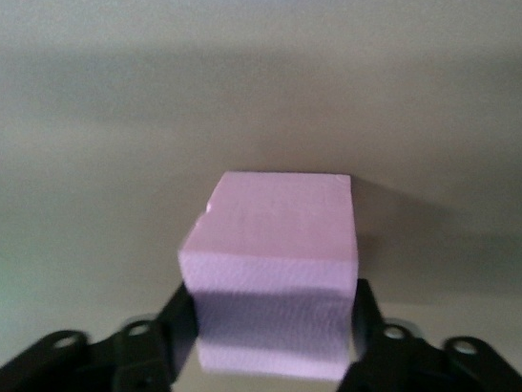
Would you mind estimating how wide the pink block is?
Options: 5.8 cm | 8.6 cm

5.8 cm

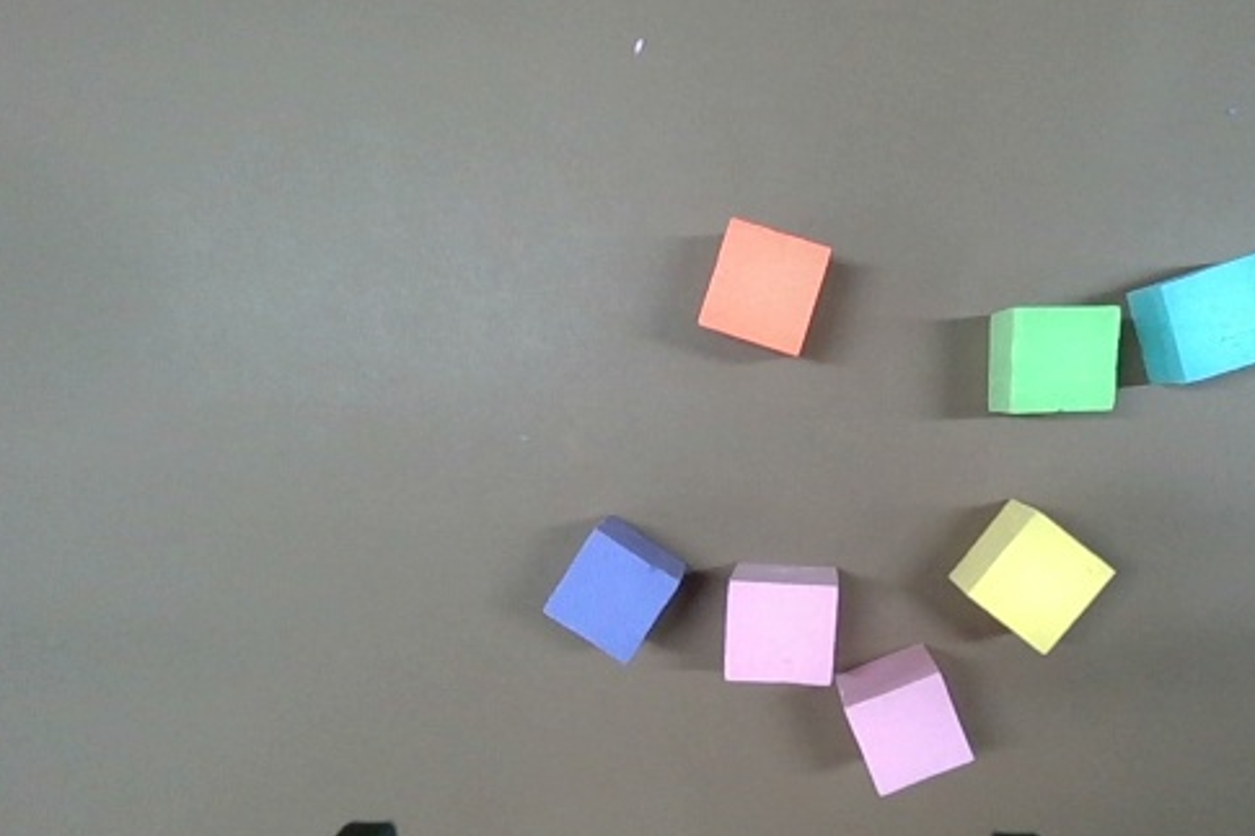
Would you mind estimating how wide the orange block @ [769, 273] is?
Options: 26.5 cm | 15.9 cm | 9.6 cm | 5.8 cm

5.8 cm

